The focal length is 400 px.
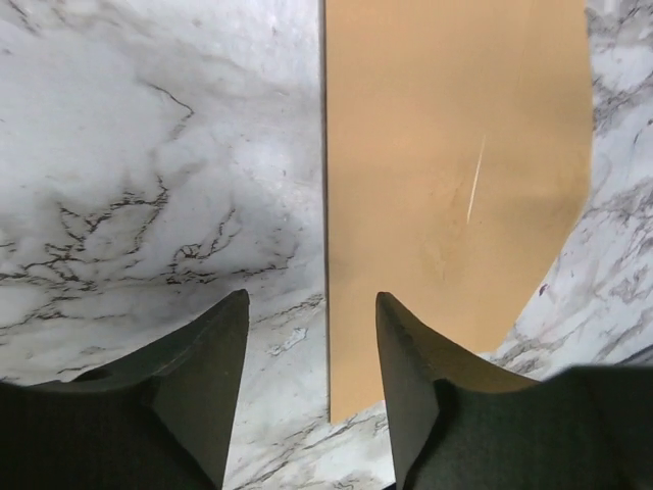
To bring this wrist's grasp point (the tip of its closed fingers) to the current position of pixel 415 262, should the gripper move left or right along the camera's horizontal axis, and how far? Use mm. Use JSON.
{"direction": "right", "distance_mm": 51}

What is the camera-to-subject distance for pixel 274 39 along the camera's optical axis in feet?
0.424

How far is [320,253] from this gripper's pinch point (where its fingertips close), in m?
0.030

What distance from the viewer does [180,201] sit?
134 mm

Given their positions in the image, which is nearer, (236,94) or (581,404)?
(581,404)

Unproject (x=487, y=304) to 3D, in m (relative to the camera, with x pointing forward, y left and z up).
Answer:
(0.260, -0.102, -0.036)

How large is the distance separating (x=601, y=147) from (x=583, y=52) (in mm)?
75

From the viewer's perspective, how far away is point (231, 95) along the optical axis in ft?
0.423

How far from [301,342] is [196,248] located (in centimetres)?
7.1

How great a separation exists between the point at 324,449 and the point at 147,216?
17.1 cm

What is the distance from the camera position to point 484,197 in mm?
214

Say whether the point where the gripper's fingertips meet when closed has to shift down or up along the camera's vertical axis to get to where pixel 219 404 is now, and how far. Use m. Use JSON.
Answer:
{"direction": "down", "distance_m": 0.024}

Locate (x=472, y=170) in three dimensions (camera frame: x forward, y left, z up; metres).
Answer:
(0.201, -0.072, 0.040)

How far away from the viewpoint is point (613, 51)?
22.6cm

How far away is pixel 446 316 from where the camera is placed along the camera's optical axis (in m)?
0.239

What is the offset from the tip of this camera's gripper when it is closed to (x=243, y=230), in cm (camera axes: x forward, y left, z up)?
(0.1, 2.6, 2.6)

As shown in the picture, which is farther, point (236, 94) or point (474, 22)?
point (474, 22)

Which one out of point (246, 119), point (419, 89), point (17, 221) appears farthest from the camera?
point (419, 89)

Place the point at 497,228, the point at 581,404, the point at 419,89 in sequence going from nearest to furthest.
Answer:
1. the point at 581,404
2. the point at 419,89
3. the point at 497,228

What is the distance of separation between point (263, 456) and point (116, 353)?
0.336ft

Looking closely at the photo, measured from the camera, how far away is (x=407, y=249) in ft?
0.651

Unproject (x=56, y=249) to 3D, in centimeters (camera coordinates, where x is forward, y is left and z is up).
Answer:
(12.0, 8.3, 0.0)

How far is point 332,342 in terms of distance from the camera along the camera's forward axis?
7.76 inches

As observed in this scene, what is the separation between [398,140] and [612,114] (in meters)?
0.176

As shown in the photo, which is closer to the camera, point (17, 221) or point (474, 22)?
point (17, 221)

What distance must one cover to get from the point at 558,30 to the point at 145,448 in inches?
9.45

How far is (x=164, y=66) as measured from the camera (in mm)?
116
